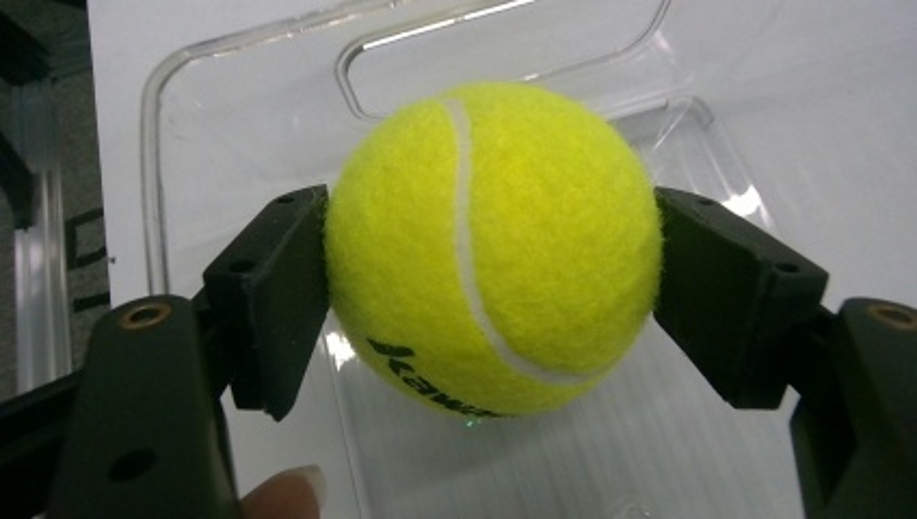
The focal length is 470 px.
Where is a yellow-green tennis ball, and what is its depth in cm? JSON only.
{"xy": [494, 241], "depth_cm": 7.9}
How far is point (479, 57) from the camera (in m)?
0.17
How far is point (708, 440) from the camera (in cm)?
13.1
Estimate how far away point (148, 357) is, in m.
0.06
